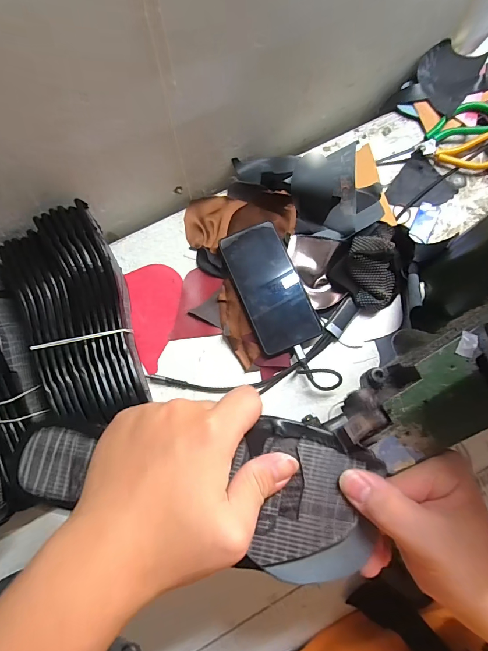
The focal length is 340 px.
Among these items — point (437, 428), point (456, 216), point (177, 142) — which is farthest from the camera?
point (456, 216)

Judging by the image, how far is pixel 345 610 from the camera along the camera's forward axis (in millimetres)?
358

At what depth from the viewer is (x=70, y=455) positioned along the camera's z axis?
0.774ft

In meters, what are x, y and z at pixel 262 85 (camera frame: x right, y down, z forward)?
(0.023, -0.288, 0.411)

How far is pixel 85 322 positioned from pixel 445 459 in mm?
345

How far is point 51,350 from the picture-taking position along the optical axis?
35.5cm

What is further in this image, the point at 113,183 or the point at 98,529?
the point at 113,183

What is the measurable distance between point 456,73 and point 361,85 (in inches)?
6.20

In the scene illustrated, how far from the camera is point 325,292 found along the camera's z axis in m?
0.44

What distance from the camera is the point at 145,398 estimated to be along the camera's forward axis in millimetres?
360

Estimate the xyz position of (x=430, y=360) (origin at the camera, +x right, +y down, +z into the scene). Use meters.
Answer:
(0.130, 0.025, 0.240)

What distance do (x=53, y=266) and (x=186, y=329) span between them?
0.526 feet

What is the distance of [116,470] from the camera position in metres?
0.19

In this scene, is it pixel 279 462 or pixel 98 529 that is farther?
pixel 279 462

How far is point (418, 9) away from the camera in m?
0.42

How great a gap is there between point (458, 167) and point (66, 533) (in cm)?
60.9

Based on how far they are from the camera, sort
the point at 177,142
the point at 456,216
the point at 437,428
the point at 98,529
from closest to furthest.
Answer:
1. the point at 98,529
2. the point at 437,428
3. the point at 177,142
4. the point at 456,216

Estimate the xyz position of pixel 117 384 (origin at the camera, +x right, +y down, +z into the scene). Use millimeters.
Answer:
(-134, 62, 362)

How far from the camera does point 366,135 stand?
0.51 meters

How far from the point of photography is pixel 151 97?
1.118ft

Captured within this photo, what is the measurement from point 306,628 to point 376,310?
1.166 ft

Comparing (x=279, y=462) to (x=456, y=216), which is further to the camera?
(x=456, y=216)

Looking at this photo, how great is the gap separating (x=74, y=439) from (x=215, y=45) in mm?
388
